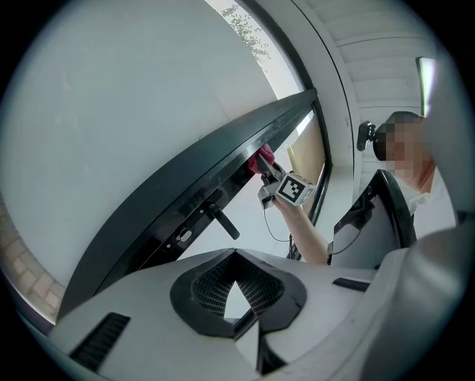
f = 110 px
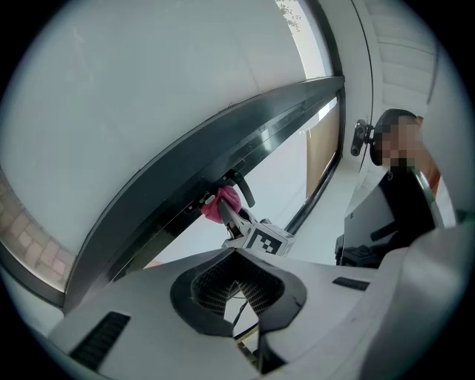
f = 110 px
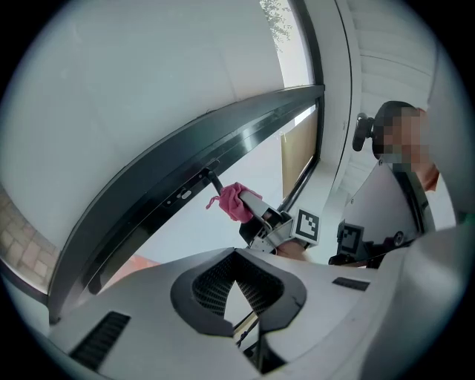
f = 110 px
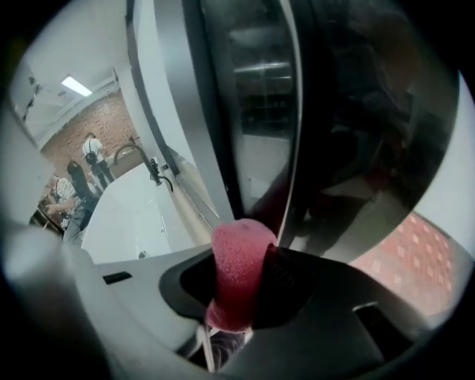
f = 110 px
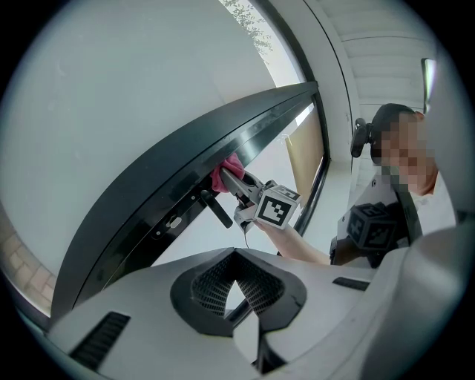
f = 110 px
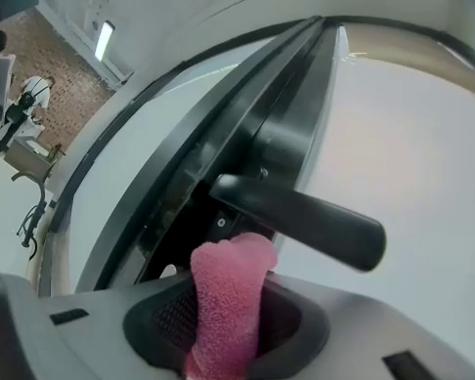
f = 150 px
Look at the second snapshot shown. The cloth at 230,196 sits 28 cm from the camera.
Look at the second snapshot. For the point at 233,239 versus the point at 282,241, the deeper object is the point at 233,239.
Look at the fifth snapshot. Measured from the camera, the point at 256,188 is 27 cm away.
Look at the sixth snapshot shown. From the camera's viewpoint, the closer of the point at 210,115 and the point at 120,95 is the point at 210,115.
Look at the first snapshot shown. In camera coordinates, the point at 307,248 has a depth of 27 cm.
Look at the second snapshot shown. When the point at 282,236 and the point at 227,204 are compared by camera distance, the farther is the point at 227,204.
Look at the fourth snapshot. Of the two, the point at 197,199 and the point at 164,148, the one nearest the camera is the point at 197,199.
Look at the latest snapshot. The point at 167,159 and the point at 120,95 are 239 cm apart.
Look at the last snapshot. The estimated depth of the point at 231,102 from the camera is 18 cm.
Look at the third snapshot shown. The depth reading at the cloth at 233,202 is 26 cm.
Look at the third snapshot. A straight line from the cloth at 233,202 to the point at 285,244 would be 15 cm long.
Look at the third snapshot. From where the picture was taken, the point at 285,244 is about 21 cm away.
